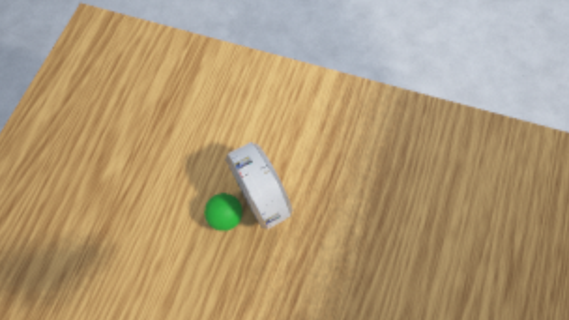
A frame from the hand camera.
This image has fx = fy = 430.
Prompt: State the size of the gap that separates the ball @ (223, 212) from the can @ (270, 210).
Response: ~0.7 cm

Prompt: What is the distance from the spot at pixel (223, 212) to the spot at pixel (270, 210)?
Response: ~5.7 cm

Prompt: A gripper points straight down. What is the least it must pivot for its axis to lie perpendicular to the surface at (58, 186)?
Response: ~0 degrees

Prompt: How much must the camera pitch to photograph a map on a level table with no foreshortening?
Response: ~21 degrees

